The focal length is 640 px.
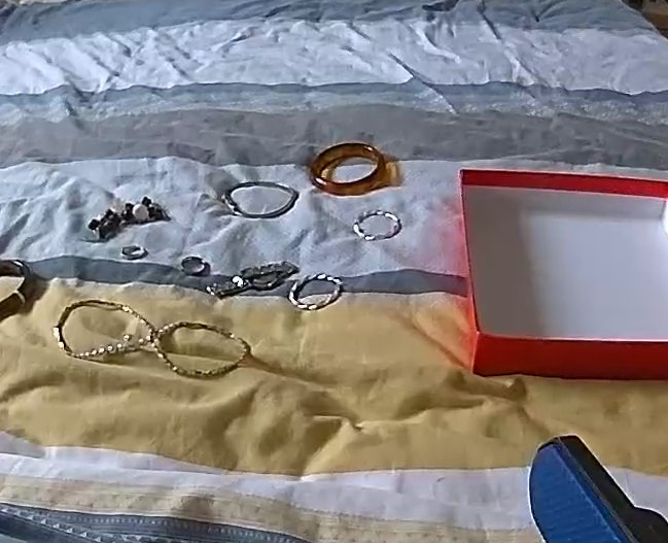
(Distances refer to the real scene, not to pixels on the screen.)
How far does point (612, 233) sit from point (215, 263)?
346 mm

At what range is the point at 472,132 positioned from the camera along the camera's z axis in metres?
0.69

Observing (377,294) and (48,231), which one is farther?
(48,231)

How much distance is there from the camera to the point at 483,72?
0.86 meters

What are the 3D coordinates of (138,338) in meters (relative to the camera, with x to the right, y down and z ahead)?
(-0.138, 0.048, 0.435)

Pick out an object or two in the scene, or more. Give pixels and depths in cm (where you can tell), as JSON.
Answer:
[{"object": "tangled gold chain", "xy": [151, 338]}, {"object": "amber bangle", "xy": [351, 166]}, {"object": "empty red box", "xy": [596, 275], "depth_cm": 48.4}]

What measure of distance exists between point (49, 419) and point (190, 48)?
0.80 m

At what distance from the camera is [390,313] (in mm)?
456

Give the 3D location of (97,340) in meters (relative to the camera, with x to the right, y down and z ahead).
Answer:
(-0.167, 0.050, 0.428)

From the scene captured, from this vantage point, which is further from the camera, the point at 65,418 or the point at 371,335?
the point at 371,335

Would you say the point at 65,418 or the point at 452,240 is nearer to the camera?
the point at 65,418

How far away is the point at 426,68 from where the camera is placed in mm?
886

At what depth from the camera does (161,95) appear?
2.735 feet

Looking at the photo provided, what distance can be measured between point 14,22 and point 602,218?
1.40m

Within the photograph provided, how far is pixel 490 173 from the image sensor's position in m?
0.54

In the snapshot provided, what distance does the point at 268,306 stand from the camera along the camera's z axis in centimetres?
46.9

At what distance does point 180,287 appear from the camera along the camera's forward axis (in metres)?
0.49

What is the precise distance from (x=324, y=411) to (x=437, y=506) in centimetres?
9.9
